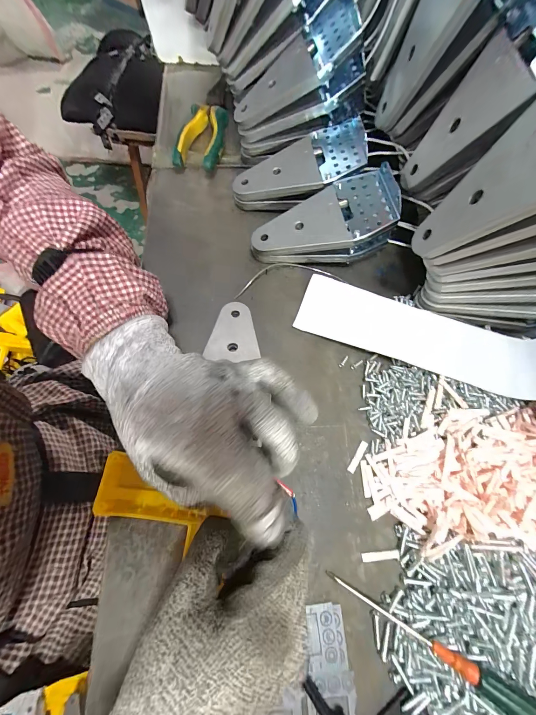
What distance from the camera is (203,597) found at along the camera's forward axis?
5.42 inches

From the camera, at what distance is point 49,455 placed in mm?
320

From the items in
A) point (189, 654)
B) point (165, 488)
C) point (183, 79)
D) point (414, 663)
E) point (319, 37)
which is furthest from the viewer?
point (183, 79)

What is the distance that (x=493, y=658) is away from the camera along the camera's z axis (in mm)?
185

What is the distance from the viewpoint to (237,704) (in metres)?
0.122

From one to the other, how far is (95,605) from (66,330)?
36.8 centimetres

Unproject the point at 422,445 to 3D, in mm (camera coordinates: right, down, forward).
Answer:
(131, 75, 235)

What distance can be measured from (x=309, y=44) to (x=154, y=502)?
44.7cm

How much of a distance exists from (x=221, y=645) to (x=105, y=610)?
0.139m

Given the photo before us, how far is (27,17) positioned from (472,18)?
2578mm

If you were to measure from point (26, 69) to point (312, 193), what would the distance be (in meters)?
2.415

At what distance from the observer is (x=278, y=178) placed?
0.295 metres

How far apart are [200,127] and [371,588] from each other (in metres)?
0.518

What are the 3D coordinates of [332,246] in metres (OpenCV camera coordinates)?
(0.062, -0.107, 0.267)

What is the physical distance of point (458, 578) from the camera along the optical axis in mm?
204

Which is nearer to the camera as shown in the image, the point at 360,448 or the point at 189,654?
the point at 189,654

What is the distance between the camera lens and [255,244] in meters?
0.286

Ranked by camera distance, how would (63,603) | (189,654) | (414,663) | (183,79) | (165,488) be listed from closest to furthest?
(189,654) < (165,488) < (414,663) < (63,603) < (183,79)

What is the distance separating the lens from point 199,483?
12.6 cm

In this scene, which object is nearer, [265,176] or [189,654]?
[189,654]

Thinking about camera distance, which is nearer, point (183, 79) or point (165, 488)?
point (165, 488)

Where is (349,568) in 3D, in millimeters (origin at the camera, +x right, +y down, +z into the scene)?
(64, 166, 219)

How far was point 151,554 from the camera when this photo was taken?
0.215m
